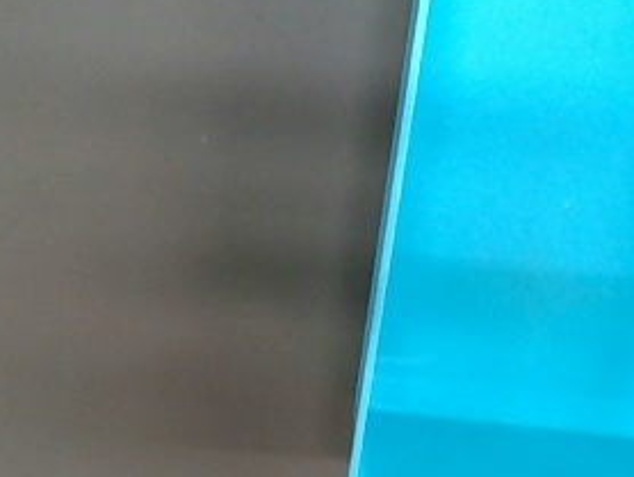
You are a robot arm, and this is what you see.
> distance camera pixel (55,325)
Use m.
0.563 m
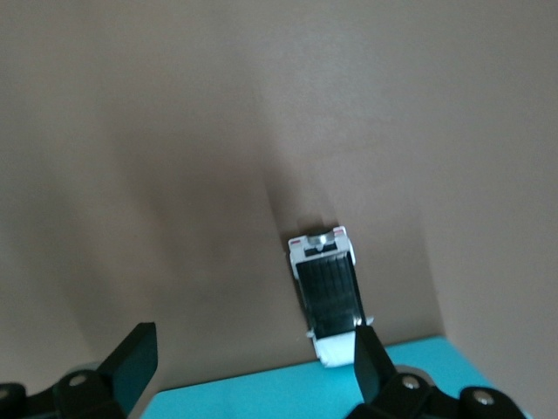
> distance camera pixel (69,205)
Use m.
0.292 m
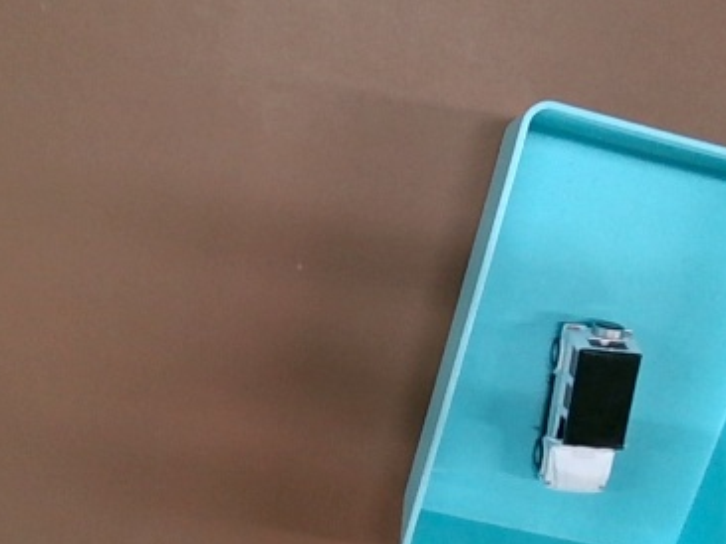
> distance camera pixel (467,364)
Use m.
0.558 m
